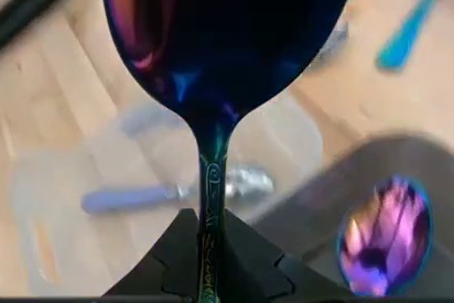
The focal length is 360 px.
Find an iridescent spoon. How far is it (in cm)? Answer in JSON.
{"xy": [385, 237], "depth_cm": 18.0}
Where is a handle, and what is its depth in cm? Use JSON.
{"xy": [104, 201], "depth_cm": 31.3}
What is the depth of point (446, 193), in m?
0.164
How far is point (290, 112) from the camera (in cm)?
28.0
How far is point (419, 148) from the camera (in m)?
0.159
